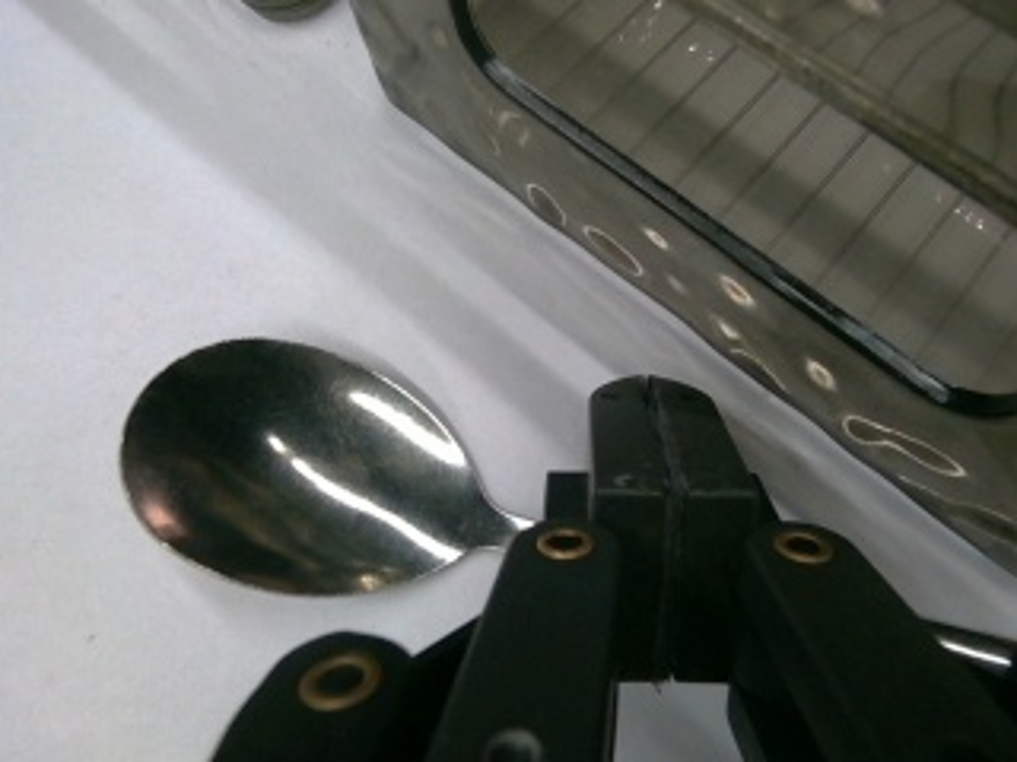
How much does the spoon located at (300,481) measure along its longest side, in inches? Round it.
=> Around 2 inches, longest side.
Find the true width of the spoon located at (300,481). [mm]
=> I'd say 36 millimetres.
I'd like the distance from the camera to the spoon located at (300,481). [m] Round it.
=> That's 0.11 metres.
